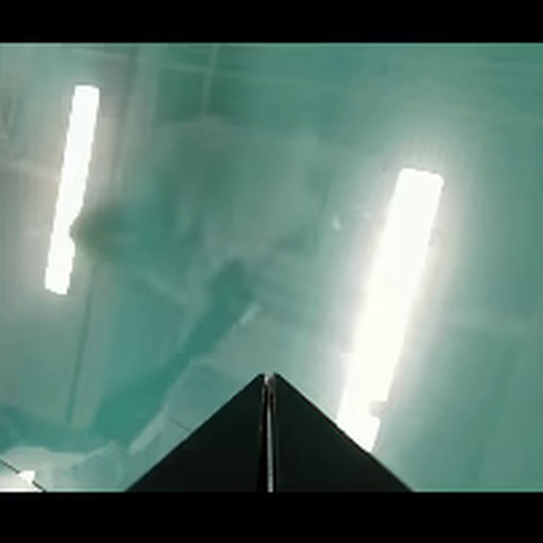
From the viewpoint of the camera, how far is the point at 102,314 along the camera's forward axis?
1.753 feet

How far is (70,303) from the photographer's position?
1.822 ft

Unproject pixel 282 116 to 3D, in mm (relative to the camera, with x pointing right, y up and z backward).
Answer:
(7, 108, -435)

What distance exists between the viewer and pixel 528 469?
360 millimetres

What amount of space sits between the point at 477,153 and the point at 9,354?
478 mm

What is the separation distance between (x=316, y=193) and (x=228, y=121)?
0.304 feet

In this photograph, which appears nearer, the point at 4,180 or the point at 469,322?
the point at 469,322

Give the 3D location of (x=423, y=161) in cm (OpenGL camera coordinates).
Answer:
(9.3, 6.7, -38.6)

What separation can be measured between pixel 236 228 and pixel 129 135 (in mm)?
133

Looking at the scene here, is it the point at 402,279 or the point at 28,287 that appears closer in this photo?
the point at 402,279

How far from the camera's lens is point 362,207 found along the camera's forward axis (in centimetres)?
40.7

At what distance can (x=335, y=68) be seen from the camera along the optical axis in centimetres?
41.4

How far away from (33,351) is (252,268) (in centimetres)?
26.9

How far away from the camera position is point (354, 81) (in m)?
0.408

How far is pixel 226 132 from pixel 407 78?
138 millimetres

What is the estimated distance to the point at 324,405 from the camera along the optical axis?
426mm

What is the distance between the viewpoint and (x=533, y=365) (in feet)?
1.172

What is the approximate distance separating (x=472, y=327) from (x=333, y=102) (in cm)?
17.1

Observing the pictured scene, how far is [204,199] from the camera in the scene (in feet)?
1.550

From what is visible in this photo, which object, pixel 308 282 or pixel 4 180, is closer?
pixel 308 282

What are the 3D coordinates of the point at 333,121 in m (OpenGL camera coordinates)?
(0.041, 0.099, -0.416)
